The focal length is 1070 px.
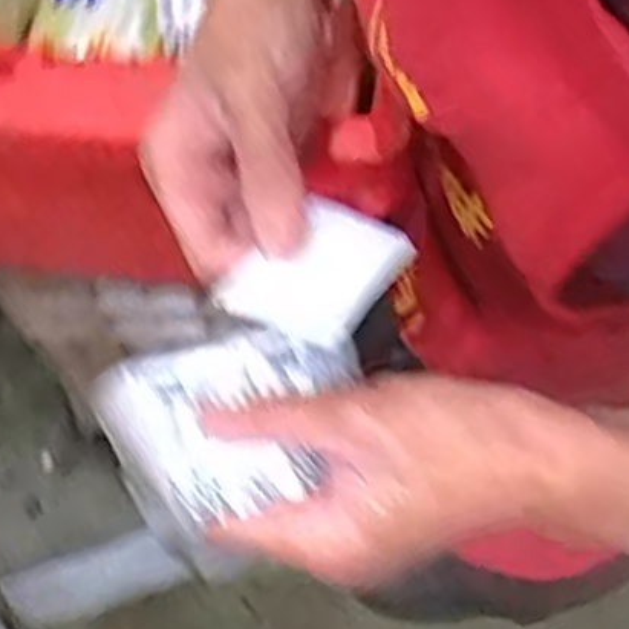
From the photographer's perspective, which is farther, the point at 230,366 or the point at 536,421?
the point at 230,366

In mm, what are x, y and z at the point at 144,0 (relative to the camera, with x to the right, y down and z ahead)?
(-90, -167, 557)

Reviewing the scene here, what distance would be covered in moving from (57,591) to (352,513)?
3.164 feet

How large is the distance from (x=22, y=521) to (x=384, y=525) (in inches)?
39.73

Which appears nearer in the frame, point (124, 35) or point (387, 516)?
point (387, 516)

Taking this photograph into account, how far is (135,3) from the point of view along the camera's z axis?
0.56 metres

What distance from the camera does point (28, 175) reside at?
21.71 inches

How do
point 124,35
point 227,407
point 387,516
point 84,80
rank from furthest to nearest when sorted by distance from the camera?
point 124,35
point 84,80
point 227,407
point 387,516

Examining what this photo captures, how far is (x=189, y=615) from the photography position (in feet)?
4.00

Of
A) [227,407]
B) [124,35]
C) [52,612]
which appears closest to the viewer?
[227,407]

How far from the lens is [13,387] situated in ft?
4.49

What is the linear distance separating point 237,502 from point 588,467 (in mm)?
112

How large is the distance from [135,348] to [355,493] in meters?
0.65

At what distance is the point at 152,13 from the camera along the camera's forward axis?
553mm

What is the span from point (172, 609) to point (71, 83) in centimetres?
89.3

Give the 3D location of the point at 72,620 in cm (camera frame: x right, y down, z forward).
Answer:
(-27.0, 34.0, 120.7)

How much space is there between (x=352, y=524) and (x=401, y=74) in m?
0.14

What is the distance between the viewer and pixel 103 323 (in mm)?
931

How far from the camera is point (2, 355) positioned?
134.9 centimetres

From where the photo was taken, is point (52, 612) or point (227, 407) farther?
point (52, 612)

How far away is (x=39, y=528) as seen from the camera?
127.2cm

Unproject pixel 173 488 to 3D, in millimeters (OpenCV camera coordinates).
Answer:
(-47, 57, 356)

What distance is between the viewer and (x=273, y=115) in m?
0.34
